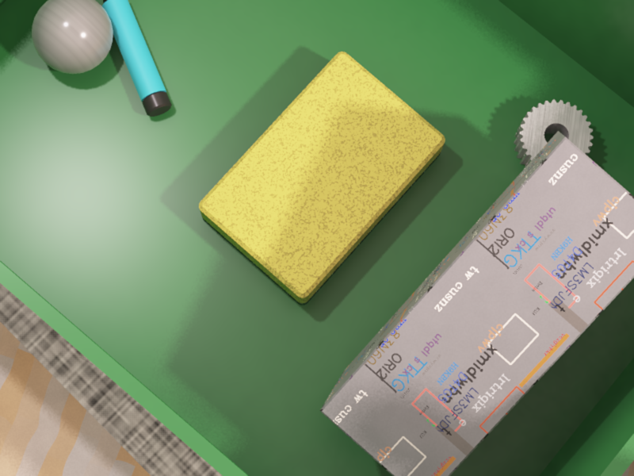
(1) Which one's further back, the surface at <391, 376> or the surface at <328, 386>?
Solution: surface at <328, 386>
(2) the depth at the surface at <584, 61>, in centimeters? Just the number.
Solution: 76.6
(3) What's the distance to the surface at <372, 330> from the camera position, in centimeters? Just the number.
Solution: 74.4
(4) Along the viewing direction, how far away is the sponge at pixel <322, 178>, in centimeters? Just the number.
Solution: 73.0
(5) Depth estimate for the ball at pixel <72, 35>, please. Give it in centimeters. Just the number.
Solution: 73.1
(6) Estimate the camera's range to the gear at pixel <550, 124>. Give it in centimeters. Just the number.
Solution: 74.6
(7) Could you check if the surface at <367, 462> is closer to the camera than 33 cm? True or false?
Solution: False.
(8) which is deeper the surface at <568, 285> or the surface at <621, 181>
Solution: surface at <621, 181>
